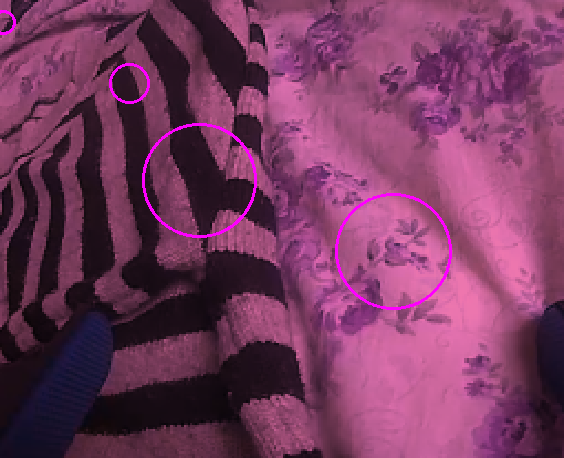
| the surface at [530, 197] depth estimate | 11.5 centimetres |
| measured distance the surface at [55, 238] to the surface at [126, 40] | 14.7 centimetres |
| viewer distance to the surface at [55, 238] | 22.3 centimetres |
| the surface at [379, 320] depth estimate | 12.2 centimetres |
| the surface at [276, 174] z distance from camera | 17.2 centimetres |
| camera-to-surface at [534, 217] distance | 11.2 centimetres |
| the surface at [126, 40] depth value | 30.5 centimetres |
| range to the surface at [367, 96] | 17.1 centimetres |
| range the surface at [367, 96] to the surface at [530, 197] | 7.4 centimetres |
